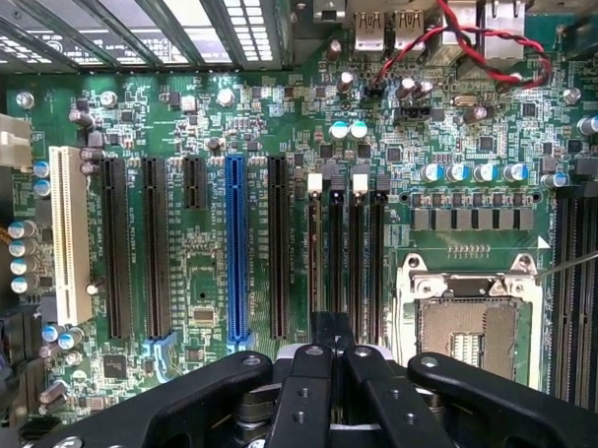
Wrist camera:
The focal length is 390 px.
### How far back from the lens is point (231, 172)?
I'd say 19 centimeters.

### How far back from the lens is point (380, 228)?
I'd say 19 centimeters.

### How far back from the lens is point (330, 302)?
I'd say 19 centimeters.

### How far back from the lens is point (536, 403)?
I'd say 9 centimeters.

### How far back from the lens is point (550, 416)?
I'd say 8 centimeters.

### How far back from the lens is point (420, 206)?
I'd say 19 centimeters.

